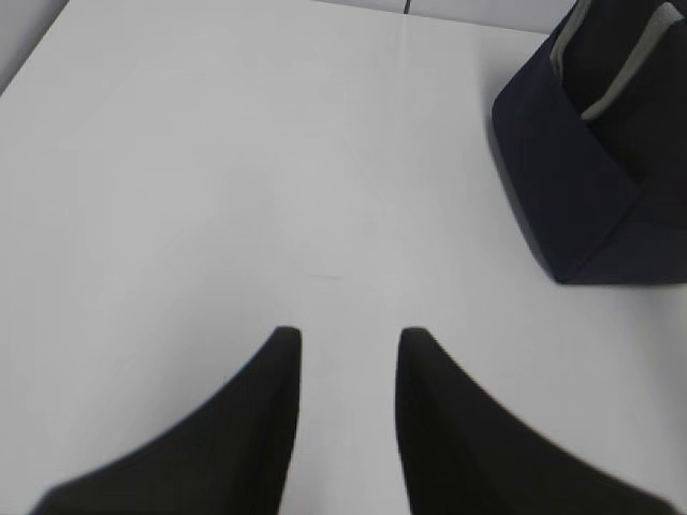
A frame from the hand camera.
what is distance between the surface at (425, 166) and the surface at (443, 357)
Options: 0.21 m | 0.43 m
0.43 m

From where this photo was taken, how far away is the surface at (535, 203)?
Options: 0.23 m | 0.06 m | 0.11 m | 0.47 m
0.47 m

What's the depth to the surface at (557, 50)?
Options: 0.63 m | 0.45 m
0.45 m

